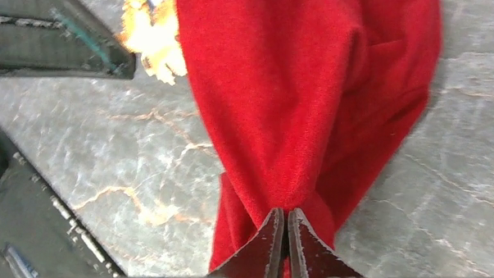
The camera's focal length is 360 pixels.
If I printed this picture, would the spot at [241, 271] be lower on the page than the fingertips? Yes.
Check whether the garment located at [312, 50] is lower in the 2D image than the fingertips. No.
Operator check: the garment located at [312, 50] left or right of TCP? Right.
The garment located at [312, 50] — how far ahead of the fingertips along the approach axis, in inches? 2.8 inches.
